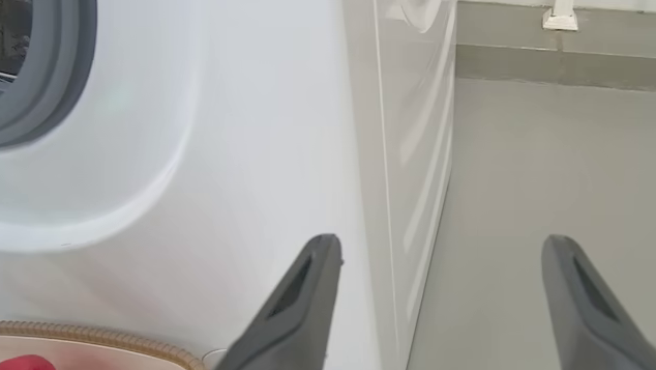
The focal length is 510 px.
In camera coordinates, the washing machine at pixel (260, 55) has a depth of 26 cm.
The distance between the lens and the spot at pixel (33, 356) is 46 cm.
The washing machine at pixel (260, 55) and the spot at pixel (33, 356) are 35 cm apart.
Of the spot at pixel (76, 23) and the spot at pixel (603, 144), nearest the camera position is the spot at pixel (76, 23).
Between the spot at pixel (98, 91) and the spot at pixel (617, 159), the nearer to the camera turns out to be the spot at pixel (98, 91).
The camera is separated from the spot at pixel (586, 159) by 80 cm.
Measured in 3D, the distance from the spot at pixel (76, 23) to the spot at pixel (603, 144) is 81 cm.
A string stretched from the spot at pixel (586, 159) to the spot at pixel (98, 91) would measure 74 cm.
